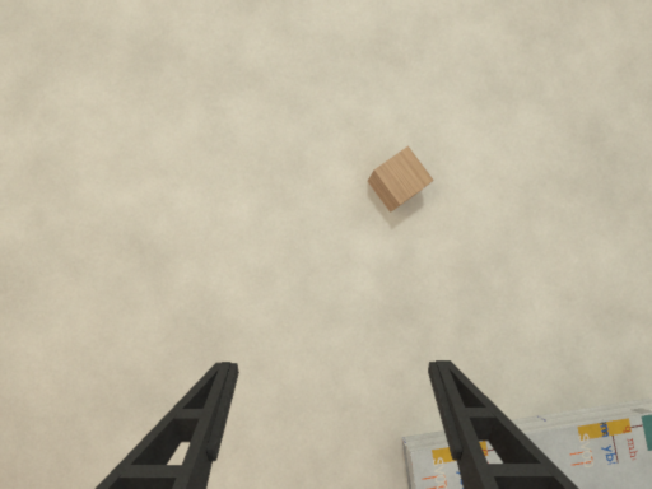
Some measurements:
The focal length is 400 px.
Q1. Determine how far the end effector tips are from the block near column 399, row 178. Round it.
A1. 20 cm

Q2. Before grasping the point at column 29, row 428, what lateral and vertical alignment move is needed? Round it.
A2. left: 22 cm / down: 17 cm

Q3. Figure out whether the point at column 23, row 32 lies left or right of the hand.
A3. left

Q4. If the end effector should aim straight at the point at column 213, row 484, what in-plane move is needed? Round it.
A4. left: 8 cm / down: 21 cm

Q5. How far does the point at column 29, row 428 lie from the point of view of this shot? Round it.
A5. 29 cm

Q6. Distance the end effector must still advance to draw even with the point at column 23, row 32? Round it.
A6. 28 cm

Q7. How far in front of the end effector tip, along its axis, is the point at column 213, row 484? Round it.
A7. 9 cm

